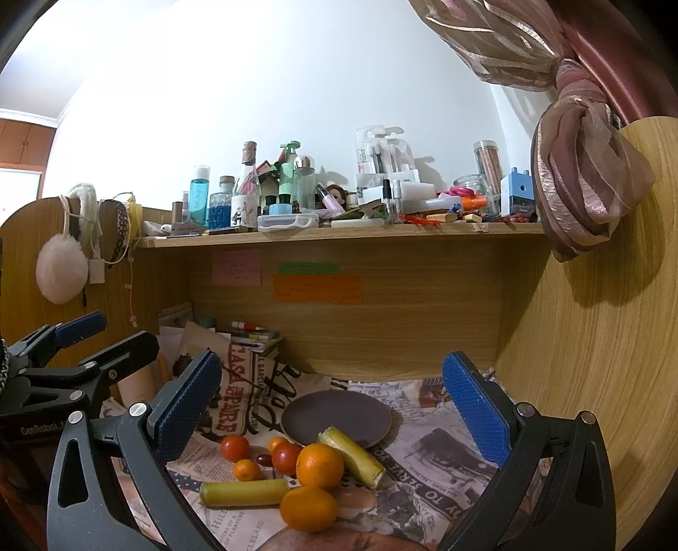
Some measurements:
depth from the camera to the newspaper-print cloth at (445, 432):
36.6 centimetres
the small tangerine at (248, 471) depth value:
26.2 centimetres
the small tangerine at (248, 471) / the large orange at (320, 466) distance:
10.0 centimetres
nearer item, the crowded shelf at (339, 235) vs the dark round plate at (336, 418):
The crowded shelf
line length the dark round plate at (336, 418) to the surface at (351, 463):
16.0 centimetres
